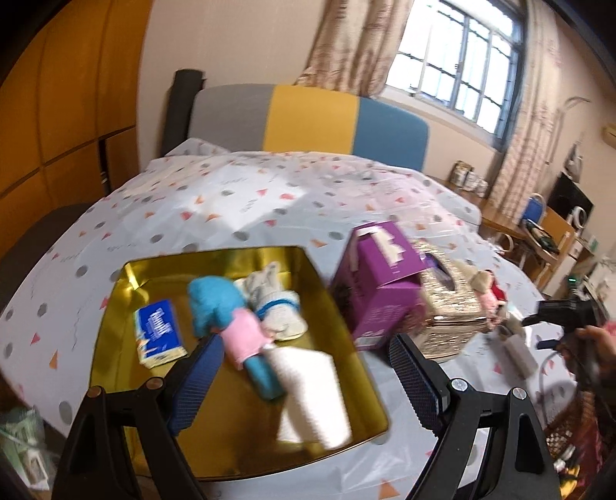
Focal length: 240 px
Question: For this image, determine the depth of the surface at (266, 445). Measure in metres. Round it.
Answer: 0.18 metres

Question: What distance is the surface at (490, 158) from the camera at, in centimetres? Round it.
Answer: 115 centimetres

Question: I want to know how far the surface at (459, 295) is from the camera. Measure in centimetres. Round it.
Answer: 25 centimetres

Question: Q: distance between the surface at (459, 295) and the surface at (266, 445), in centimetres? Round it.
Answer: 28 centimetres

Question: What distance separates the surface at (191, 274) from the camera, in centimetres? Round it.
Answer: 33 centimetres

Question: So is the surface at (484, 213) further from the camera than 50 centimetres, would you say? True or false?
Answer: true

